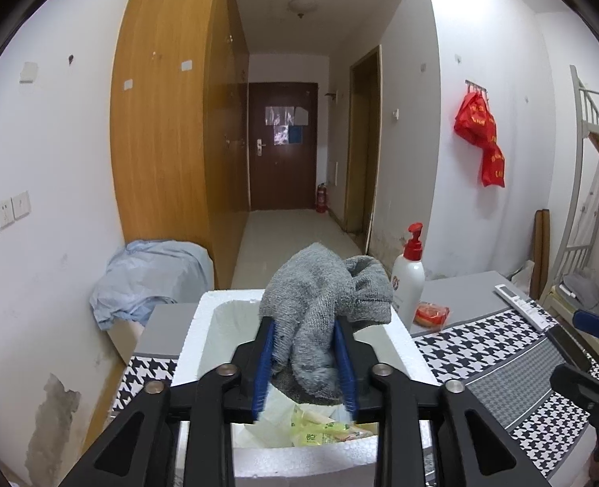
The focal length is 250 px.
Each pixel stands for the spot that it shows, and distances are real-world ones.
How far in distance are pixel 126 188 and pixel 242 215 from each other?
1711mm

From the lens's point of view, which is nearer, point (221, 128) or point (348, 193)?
point (221, 128)

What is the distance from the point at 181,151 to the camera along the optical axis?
109.5 centimetres

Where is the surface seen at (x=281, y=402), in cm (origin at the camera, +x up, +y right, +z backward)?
(-17.4, -2.0, -22.9)

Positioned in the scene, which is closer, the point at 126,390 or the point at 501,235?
the point at 126,390

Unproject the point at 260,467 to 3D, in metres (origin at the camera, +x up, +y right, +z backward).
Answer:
(-0.108, -0.020, -0.080)

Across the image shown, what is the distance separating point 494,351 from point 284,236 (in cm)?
255.2

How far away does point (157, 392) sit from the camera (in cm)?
5.8

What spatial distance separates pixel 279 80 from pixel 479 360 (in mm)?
3861

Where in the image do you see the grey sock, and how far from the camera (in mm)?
(326, 297), 110 mm

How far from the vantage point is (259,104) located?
3166mm

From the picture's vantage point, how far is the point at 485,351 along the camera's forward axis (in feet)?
1.018

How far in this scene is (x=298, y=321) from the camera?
0.110 meters

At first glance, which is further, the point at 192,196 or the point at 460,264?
the point at 460,264

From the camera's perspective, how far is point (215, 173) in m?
1.413

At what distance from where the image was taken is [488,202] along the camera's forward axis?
1290 mm

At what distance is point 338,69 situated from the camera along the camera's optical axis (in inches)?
104.72

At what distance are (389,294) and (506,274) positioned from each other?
227.5cm
